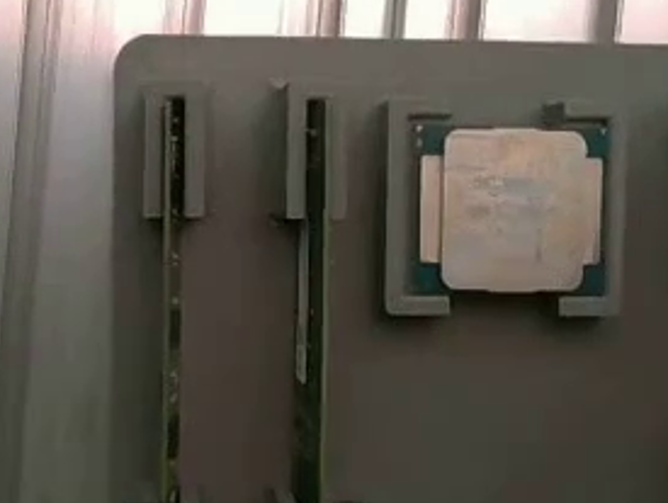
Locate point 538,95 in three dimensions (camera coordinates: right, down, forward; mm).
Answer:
(56, -43, 275)

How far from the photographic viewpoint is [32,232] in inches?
10.23

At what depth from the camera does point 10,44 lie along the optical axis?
255mm

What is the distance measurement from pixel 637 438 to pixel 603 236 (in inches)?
2.38

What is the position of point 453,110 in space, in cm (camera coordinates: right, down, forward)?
(3.1, -3.8, 26.4)

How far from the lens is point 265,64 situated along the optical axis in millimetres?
262

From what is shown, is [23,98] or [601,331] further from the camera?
[601,331]

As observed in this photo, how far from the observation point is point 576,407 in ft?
0.923

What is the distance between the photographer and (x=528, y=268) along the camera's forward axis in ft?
0.864

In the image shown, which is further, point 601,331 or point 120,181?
point 601,331

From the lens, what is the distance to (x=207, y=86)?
0.259 meters

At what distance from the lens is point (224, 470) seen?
10.40 inches

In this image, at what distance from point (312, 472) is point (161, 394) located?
46mm

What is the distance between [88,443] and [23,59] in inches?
4.31

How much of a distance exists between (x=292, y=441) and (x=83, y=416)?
0.059 m

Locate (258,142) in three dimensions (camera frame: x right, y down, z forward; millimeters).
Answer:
(-21, -30, 262)

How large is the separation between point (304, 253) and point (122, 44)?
3.05 inches

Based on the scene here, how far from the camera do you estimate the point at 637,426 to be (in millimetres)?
285

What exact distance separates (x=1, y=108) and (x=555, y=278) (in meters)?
0.157

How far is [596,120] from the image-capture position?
10.56 inches
